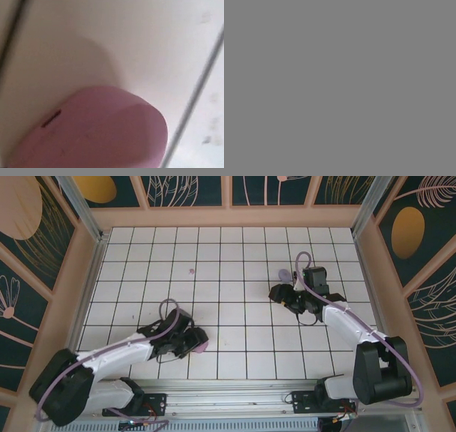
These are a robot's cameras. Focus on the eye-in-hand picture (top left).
the surface at x=70, y=157 vs the surface at x=207, y=80, which is further away
the surface at x=207, y=80
Which is the closer of the two, the surface at x=137, y=82 or the surface at x=6, y=161?
the surface at x=6, y=161
Which one's further back, the surface at x=108, y=15 or the surface at x=182, y=91?
the surface at x=182, y=91
Is the surface at x=117, y=21 less than 300 mm away from where the picture was taken?
yes
What distance separates the surface at x=117, y=21 from the surface at x=207, y=80? Roughly is fine.
67 mm
